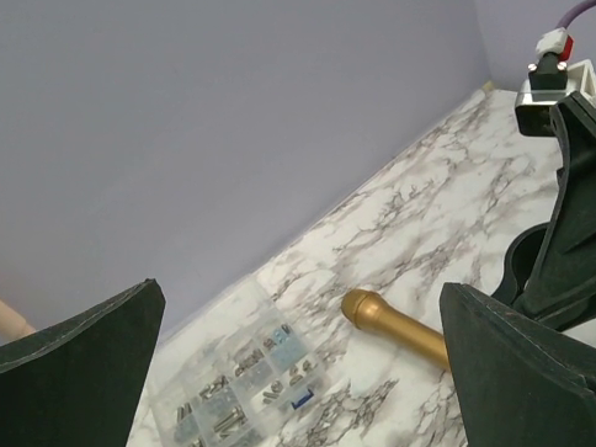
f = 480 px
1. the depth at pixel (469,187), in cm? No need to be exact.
71
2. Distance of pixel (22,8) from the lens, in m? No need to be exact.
0.54
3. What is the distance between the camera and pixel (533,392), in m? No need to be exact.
0.08
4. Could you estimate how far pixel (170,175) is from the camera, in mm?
677
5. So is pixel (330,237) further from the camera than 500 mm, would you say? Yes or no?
Yes
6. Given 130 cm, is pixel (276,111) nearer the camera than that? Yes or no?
Yes
